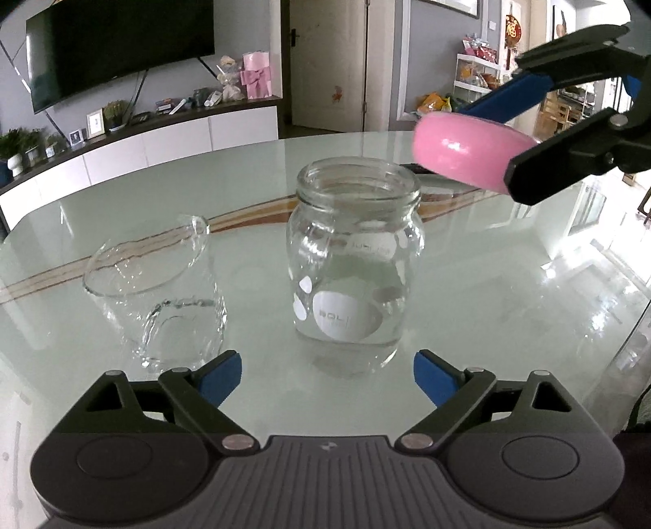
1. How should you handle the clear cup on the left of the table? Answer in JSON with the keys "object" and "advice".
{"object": "clear cup", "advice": "grip it gently and keep it steady, as it may break or tip over"}
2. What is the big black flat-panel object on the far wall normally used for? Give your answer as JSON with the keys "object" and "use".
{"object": "television", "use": "watching programmes and videos"}
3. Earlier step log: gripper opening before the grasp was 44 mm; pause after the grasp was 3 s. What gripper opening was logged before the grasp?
The gripper opening before the grasp was 44 mm.
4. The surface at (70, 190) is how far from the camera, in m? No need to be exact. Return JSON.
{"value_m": 1.5}
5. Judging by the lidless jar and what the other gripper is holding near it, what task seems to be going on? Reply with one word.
Capping
